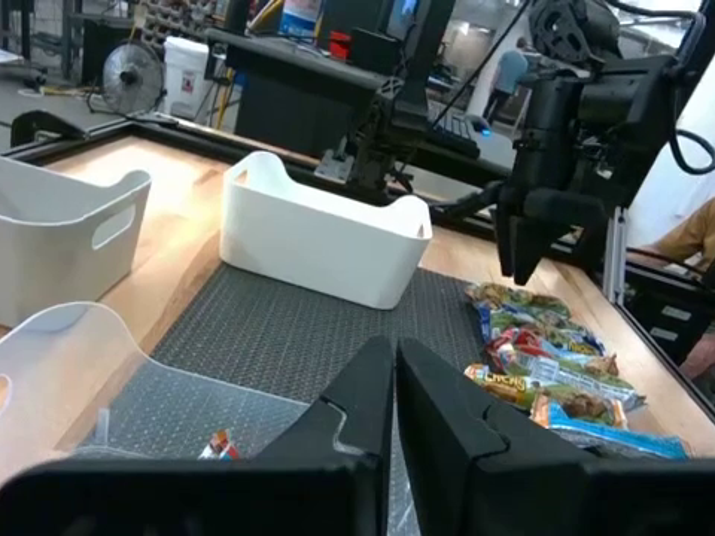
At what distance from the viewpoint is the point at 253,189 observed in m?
0.418

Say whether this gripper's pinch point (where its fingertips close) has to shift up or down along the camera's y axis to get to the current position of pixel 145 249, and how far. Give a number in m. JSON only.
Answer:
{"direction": "up", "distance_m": 0.037}

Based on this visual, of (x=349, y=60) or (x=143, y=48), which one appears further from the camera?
(x=143, y=48)

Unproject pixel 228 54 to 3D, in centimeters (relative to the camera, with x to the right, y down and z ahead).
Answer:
(-28.0, -46.4, 104.2)

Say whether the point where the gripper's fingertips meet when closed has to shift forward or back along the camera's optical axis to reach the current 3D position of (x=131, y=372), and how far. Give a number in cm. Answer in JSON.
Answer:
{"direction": "forward", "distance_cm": 18.0}

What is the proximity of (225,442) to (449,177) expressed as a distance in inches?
34.65

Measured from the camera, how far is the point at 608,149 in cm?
42.1

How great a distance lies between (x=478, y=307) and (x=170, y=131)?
531 millimetres

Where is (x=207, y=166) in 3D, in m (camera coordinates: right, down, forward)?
(-0.210, -0.143, 0.674)

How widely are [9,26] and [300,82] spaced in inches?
139.13

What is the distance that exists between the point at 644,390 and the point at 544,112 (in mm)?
299

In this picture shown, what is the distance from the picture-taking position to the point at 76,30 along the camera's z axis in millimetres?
3367

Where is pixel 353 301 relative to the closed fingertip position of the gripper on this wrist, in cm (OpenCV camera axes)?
(-1.2, 1.2, 36.0)

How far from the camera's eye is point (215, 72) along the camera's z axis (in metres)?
1.143

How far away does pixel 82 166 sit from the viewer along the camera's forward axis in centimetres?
56.0

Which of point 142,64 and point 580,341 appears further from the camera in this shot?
point 142,64

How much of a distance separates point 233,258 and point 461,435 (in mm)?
414

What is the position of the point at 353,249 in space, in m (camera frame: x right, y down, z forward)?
(-0.004, -0.017, 0.438)

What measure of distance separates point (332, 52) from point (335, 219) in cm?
107.6

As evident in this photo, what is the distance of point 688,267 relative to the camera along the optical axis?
83.0 cm

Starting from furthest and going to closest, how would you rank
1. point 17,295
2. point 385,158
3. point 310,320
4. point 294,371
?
1. point 385,158
2. point 310,320
3. point 294,371
4. point 17,295

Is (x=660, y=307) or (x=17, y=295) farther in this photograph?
(x=660, y=307)

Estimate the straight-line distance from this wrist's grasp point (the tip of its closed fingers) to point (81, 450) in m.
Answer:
0.207

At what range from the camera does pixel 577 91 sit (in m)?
0.438

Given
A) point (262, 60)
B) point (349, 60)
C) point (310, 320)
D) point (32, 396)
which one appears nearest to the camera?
point (32, 396)

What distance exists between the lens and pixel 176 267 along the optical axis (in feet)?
1.427

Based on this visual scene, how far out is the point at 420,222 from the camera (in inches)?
19.28
